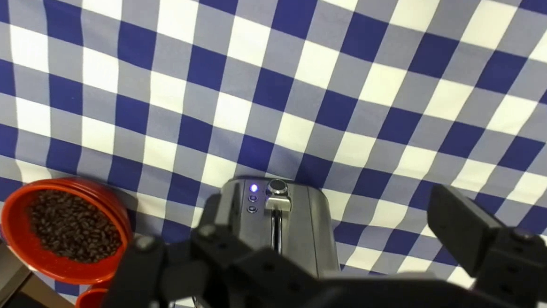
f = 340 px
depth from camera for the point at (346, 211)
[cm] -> That's 48.2 centimetres.
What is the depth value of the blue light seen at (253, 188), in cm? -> Roughly 42.4 centimetres.
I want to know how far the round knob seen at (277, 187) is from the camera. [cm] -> 41.1 centimetres from the camera.
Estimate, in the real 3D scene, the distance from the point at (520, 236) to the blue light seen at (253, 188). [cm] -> Around 32.8 centimetres.
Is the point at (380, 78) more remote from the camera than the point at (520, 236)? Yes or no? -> Yes.
